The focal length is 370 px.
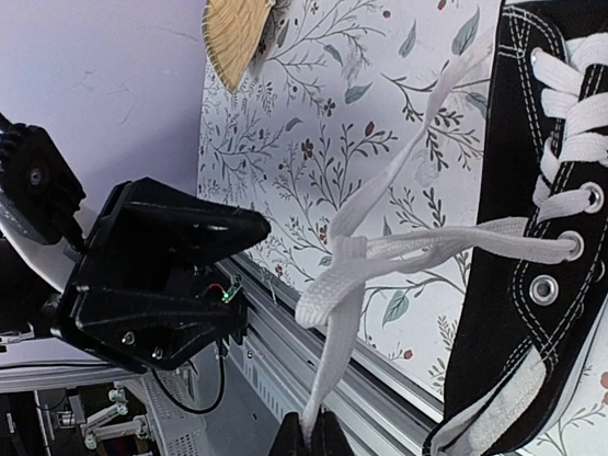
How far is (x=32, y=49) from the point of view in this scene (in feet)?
1.565

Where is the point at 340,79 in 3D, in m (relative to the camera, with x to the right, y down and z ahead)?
(0.028, -0.116, 0.277)

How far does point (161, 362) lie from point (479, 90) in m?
0.222

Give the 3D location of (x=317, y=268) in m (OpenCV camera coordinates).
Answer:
(0.011, 0.034, 0.319)

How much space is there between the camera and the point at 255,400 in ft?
1.490

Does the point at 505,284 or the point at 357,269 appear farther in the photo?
the point at 505,284

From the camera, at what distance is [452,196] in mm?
197

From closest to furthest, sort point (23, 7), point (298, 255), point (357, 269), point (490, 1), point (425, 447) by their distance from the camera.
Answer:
1. point (357, 269)
2. point (425, 447)
3. point (490, 1)
4. point (298, 255)
5. point (23, 7)

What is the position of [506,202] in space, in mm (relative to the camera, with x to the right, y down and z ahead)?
(84, -11, 139)

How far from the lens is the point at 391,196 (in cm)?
23.9

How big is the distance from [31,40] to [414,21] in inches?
24.95

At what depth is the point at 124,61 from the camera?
1.881ft

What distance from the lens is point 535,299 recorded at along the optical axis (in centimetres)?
10.5

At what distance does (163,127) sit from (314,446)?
2.187ft

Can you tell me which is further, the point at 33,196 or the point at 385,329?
the point at 385,329

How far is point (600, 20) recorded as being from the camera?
0.083 meters

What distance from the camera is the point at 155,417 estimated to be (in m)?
0.656

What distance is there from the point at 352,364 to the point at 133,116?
1.869ft

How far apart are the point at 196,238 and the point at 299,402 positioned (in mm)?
229

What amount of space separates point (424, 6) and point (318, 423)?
9.10 inches

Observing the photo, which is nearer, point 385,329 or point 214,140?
point 385,329

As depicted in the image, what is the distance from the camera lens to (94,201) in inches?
24.08

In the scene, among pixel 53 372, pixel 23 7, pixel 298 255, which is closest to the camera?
pixel 298 255
